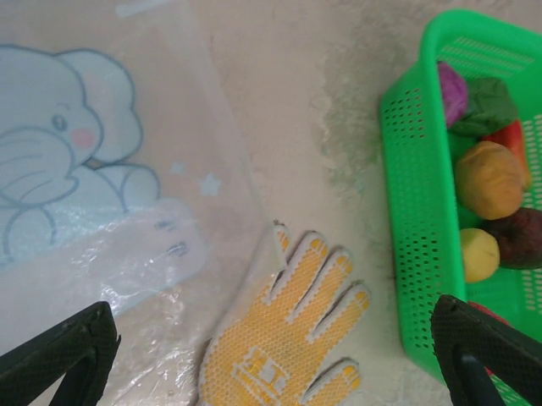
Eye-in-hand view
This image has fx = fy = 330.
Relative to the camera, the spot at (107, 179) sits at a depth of 25 centimetres.
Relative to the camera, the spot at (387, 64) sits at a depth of 39 centimetres.
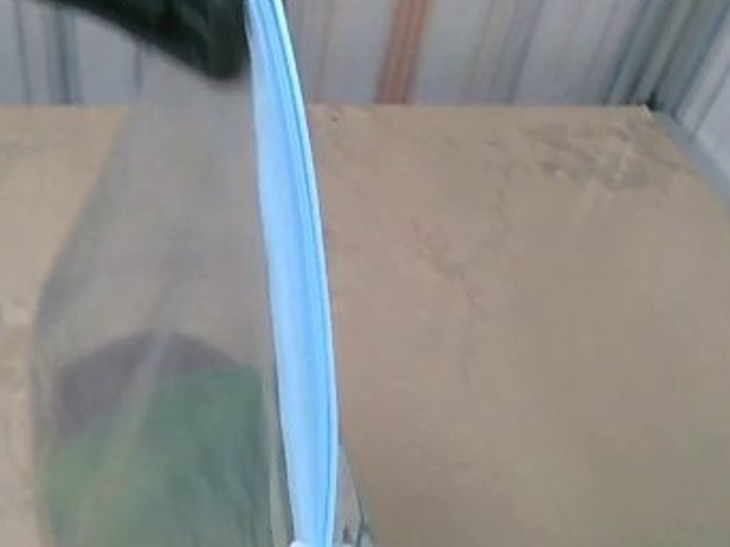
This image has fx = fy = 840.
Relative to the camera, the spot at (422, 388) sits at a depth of 52 centimetres.
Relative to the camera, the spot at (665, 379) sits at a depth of 56 centimetres.
